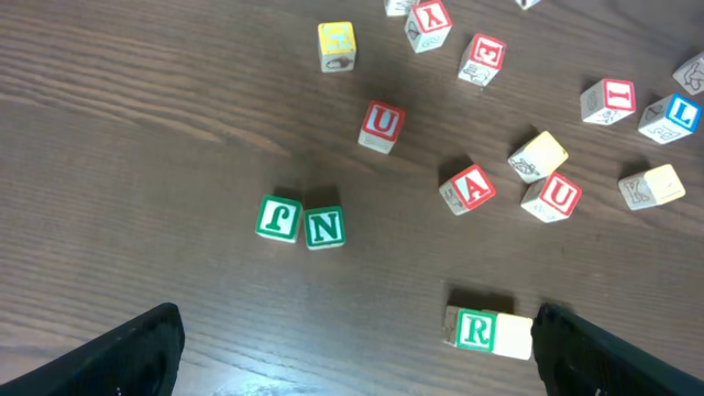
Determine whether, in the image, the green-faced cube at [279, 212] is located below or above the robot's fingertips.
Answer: The green-faced cube at [279, 212] appears above the robot's fingertips in the image.
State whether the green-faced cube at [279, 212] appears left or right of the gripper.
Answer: The answer is left.
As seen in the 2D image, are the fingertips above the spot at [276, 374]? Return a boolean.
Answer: True.
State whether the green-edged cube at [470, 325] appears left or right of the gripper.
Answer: The answer is right.
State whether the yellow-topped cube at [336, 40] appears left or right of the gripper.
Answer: The answer is left.
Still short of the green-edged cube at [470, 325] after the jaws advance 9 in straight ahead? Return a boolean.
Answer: False
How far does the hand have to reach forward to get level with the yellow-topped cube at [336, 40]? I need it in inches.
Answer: About 10.5 in along the axis.
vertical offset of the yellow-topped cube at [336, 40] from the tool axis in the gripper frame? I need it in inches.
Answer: Go 2.3 in up.
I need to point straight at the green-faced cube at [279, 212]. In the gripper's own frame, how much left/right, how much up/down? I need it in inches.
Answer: You'd move 2.2 in left and 2.3 in down.
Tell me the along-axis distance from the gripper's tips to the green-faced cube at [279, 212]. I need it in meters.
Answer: The green-faced cube at [279, 212]: 0.169 m.
